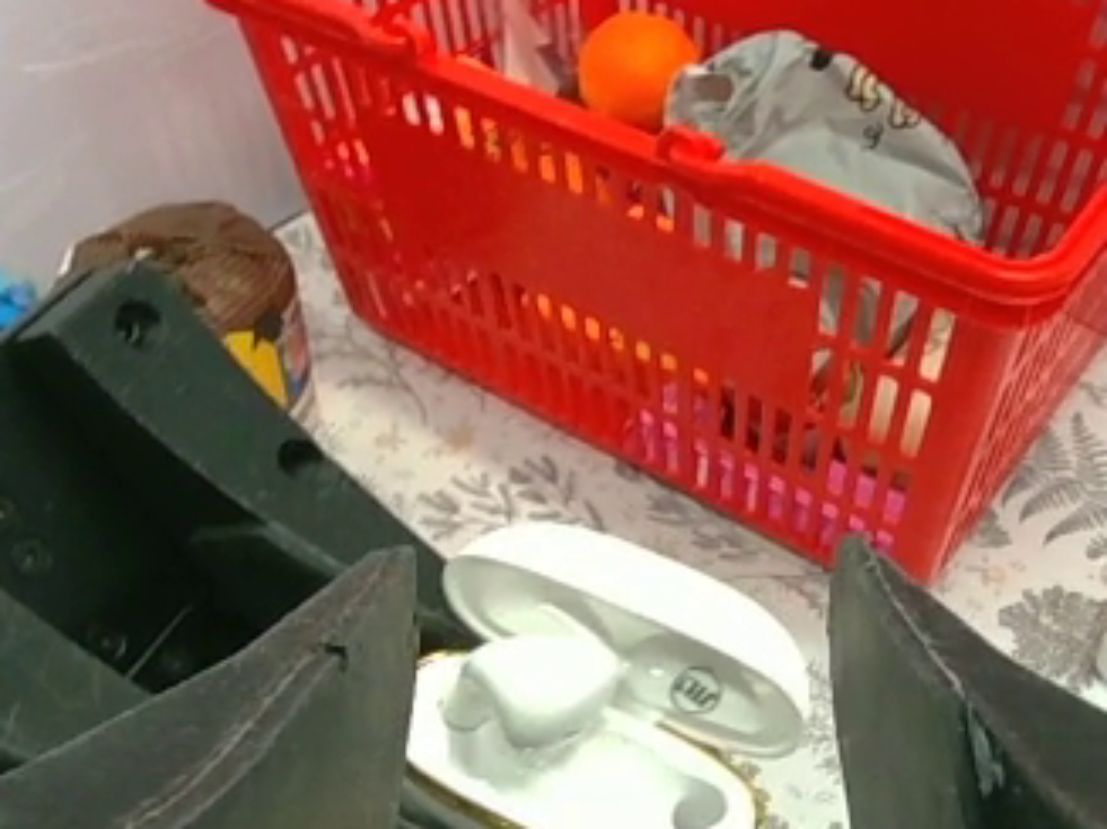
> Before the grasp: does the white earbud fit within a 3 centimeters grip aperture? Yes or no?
yes
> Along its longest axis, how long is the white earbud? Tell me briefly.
Along its longest axis, the white earbud measures 2.2 centimeters.
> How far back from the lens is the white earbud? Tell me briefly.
Along the camera's viewing axis, the white earbud is 17.1 centimeters out.
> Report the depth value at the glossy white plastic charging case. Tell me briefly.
Looking through the camera, the glossy white plastic charging case is about 17.0 centimeters away.
